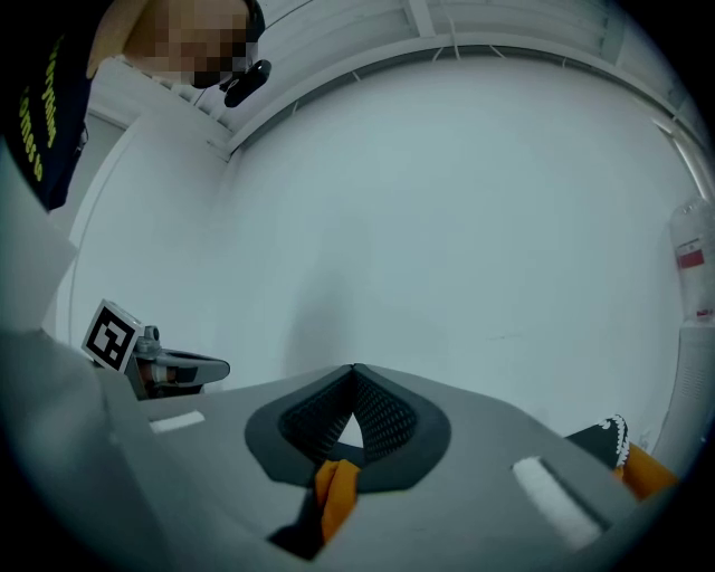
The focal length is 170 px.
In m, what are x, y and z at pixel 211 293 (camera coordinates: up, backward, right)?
(-0.076, -0.949, -1.023)

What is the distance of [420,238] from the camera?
1.568ft

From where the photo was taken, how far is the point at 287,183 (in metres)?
0.782

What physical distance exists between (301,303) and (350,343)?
247 mm

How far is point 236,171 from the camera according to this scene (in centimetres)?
116.4

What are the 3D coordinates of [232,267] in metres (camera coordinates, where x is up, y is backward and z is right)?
(0.088, -0.868, -0.754)

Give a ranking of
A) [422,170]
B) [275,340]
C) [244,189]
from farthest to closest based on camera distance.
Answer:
[244,189], [275,340], [422,170]

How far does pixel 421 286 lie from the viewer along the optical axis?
458 mm

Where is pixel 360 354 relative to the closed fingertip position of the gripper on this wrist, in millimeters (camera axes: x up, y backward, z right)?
(-172, -393, 10)

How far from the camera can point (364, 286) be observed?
0.529m

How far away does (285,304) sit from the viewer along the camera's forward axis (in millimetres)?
653

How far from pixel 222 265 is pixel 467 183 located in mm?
1348

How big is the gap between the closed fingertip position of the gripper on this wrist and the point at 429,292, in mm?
398

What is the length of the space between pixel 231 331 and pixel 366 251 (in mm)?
866

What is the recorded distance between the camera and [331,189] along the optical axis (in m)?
0.650

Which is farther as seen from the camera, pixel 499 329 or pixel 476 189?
pixel 476 189

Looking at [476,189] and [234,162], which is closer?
[476,189]

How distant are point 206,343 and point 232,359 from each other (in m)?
0.402

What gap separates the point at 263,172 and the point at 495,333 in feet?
4.744

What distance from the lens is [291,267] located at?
669 mm

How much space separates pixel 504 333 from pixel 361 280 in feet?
1.437

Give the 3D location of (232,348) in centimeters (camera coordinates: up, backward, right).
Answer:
(-36.7, -77.5, -70.3)

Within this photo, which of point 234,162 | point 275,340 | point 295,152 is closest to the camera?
point 275,340

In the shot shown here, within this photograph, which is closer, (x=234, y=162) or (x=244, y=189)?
(x=244, y=189)

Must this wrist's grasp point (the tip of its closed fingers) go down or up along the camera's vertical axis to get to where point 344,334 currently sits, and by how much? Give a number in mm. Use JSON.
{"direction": "down", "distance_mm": 117}

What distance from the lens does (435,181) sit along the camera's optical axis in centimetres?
48.1

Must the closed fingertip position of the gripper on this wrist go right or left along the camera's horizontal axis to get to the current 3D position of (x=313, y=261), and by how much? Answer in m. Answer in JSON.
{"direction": "left", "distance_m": 0.167}
